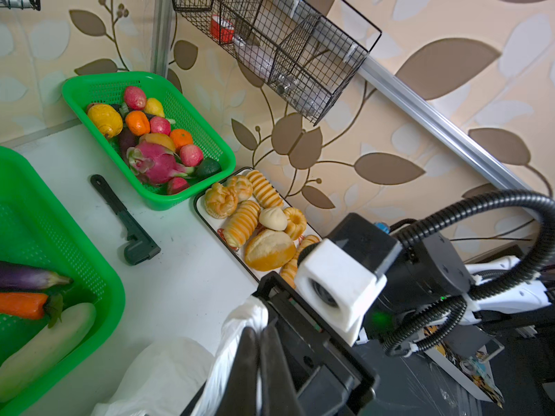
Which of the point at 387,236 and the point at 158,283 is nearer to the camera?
the point at 387,236

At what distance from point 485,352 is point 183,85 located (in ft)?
3.77

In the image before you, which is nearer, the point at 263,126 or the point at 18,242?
the point at 18,242

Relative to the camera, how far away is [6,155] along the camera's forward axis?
1.146ft

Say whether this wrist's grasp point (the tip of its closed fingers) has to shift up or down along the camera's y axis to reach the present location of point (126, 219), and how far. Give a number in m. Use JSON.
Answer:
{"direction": "up", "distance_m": 0.027}

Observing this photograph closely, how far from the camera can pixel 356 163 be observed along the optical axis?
0.62 m

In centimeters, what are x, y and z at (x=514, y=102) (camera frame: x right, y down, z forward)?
(41.1, -17.3, 43.8)

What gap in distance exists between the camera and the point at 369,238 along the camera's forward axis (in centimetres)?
12.3

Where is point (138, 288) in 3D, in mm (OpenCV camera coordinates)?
(-271, 146, 429)

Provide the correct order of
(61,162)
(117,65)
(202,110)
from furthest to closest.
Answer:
1. (202,110)
2. (117,65)
3. (61,162)

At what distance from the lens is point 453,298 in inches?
7.26

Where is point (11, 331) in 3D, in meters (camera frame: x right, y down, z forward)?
(-0.397, 0.172, 0.315)

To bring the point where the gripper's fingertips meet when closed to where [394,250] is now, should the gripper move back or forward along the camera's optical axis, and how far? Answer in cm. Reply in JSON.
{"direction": "forward", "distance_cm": 2.5}

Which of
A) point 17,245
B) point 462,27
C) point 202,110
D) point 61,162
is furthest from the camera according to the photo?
point 202,110

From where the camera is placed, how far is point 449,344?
710 mm

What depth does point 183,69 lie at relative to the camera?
0.68 meters

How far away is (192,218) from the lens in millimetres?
563

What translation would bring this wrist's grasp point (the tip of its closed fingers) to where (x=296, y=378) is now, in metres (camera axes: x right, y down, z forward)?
(0.020, 0.049, 0.053)

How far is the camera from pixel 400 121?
20.70 inches

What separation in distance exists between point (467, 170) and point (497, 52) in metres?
0.20

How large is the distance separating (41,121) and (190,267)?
47.3cm

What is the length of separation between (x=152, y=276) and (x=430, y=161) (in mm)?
640

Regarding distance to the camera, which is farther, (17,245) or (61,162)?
(61,162)

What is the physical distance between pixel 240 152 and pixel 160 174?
11.99 inches

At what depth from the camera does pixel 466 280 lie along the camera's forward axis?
18.8 centimetres

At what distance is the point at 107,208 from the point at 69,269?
0.457ft

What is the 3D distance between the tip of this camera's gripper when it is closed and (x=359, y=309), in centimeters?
5.2
